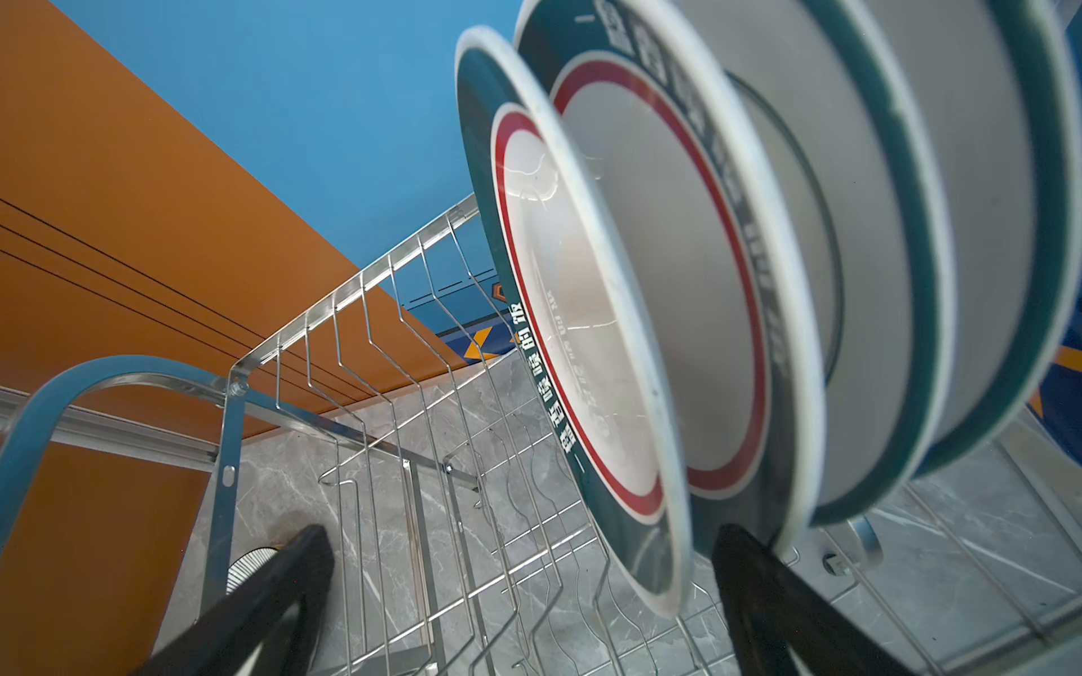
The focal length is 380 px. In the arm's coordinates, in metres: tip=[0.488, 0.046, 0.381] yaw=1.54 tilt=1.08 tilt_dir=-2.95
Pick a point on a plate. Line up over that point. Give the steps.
Plate: pixel (527, 231)
Spot straight below the gripper: (675, 583)
Gap right in the picture ~ -0.009 m
Gap up in the picture ~ 0.122 m
Picture right, in the arm's axes = (cos(yaw), sin(yaw)) = (cos(1.54), sin(1.54)) = (0.031, 1.000)
Picture up, in the arm's axes = (-sin(yaw), cos(yaw)) = (-1.000, 0.031)
Move = gap right * picture right + gap up * picture up = -0.009 * (0.031, 1.000) + 0.122 * (-1.000, 0.031) = (-0.122, -0.005) m
Goal = tip + move = (0.488, 0.046) + (-0.122, -0.005) = (0.366, 0.041) m
Length of the move = sqrt((-0.122)**2 + (-0.005)**2) = 0.122 m
Lined up before the move (within 0.02 m)? 0.122 >= 0.02, so no
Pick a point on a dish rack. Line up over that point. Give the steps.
Dish rack: pixel (520, 595)
Spot straight below the gripper: (675, 583)
Gap right in the picture ~ -0.171 m
Gap up in the picture ~ -0.010 m
Picture right, in the arm's axes = (cos(yaw), sin(yaw)) = (cos(1.54), sin(1.54)) = (0.031, 1.000)
Picture up, in the arm's axes = (-sin(yaw), cos(yaw)) = (-1.000, 0.031)
Move = gap right * picture right + gap up * picture up = -0.171 * (0.031, 1.000) + (-0.010) * (-1.000, 0.031) = (0.005, -0.171) m
Goal = tip + move = (0.488, 0.046) + (0.005, -0.171) = (0.493, -0.125) m
Length of the move = sqrt(0.005**2 + (-0.171)**2) = 0.171 m
Lined up before the move (within 0.02 m)? 0.171 >= 0.02, so no
